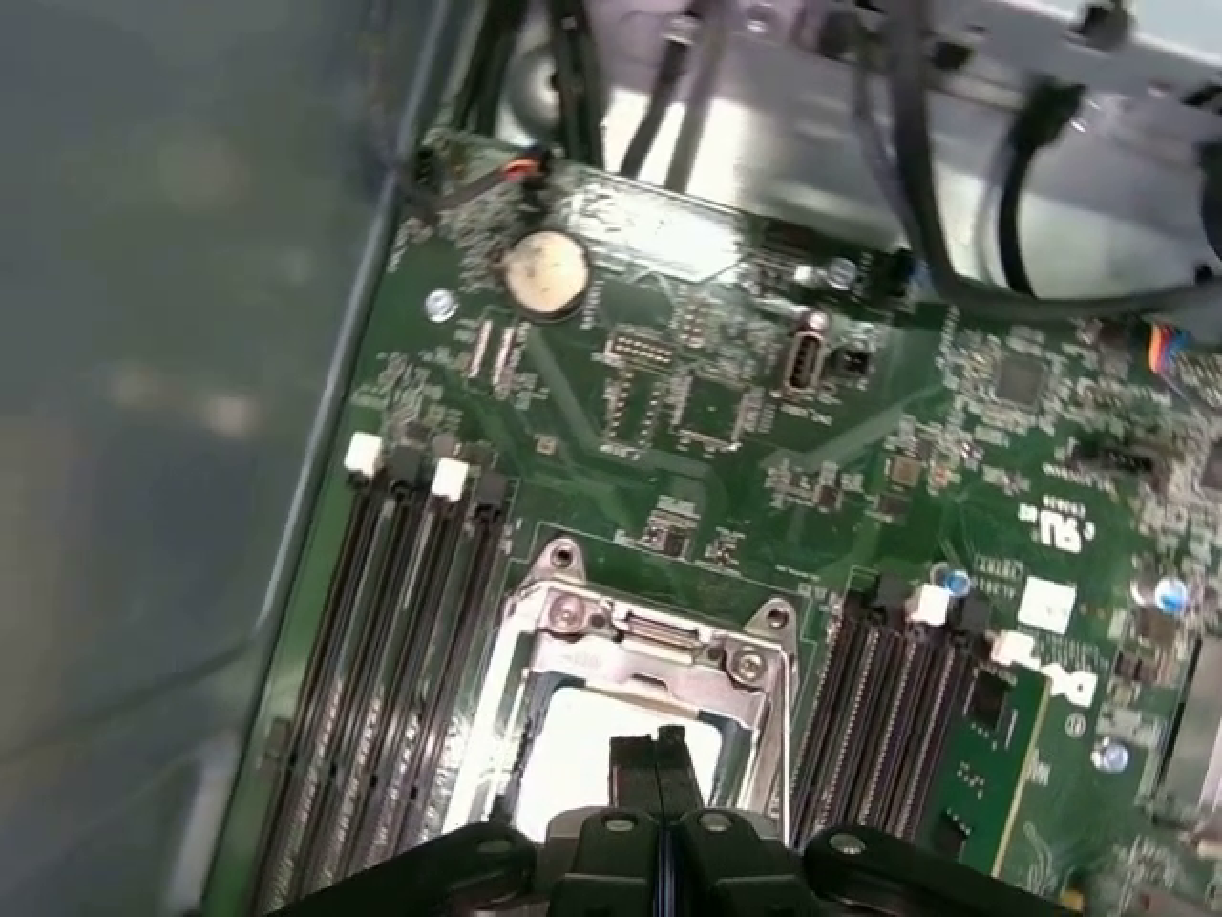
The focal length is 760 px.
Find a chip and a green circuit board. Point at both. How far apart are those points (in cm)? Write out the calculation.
Chip: at (1020, 373), depth ≈ 19.2 cm
Green circuit board: at (646, 428), depth ≈ 19.0 cm
Gap in the image plane ≈ 9.7 cm
Depth gap = 19.2 - 19.0 = 0.2 cm
Distance = sqrt(gap in the image plane^2 + depth gap^2) = sqrt(9.7^2 + 0.2^2) = 9.7 cm
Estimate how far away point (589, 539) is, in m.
0.190
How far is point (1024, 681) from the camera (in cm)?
16.6
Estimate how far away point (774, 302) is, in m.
0.191
